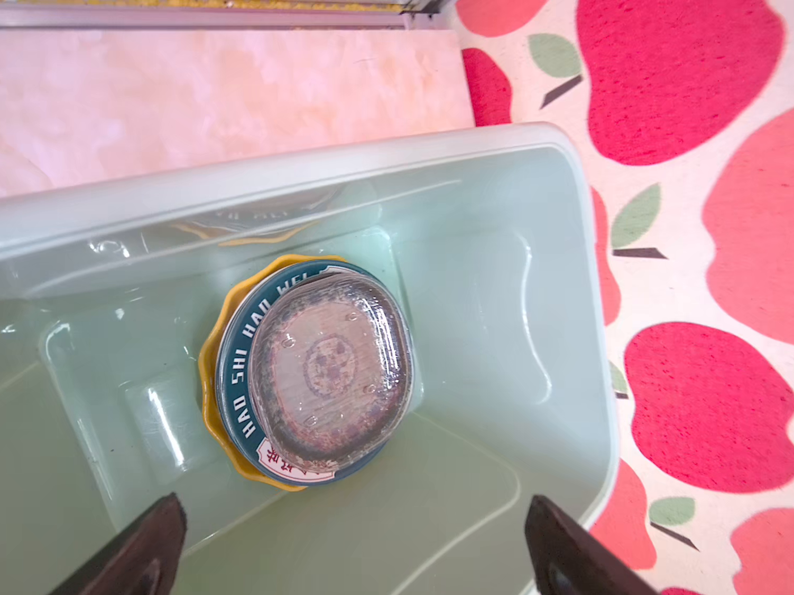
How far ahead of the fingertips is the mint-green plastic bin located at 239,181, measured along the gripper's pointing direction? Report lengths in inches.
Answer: 2.6 inches
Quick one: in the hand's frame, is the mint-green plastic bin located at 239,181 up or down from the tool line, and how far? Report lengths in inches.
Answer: up 2.8 inches
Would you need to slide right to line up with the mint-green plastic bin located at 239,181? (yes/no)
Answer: no
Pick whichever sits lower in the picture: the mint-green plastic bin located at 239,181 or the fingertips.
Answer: the fingertips
